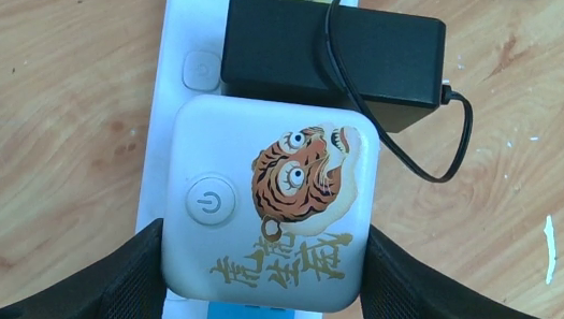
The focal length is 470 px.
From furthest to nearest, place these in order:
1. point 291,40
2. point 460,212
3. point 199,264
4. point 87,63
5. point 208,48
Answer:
point 460,212 → point 87,63 → point 208,48 → point 291,40 → point 199,264

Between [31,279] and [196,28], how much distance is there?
131mm

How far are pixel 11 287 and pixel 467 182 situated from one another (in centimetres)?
21.8

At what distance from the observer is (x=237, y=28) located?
0.469 ft

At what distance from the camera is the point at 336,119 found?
12.4 centimetres

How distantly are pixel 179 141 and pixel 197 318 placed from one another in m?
0.088

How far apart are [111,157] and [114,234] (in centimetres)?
3.5

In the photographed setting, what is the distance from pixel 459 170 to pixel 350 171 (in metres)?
0.127

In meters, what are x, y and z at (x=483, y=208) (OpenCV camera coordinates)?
(0.100, 0.025, 0.232)

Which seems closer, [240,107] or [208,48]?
[240,107]

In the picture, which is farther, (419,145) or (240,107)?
(419,145)

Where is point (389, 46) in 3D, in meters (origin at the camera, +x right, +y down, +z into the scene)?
(0.033, -0.035, 0.146)

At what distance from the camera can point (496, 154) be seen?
23.4 centimetres

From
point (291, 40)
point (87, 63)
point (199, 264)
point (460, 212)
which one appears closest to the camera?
point (199, 264)

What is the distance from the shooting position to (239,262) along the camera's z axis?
123 mm

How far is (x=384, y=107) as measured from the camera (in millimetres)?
150

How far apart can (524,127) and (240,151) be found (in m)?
0.177

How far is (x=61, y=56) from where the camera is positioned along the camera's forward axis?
0.208 meters

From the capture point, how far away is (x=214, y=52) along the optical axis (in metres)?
0.188

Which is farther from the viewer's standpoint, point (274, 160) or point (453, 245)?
point (453, 245)

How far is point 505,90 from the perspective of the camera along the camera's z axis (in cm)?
23.7

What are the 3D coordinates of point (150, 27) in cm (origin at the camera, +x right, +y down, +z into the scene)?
(-6.1, -6.1, 21.4)

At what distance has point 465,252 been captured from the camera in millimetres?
229
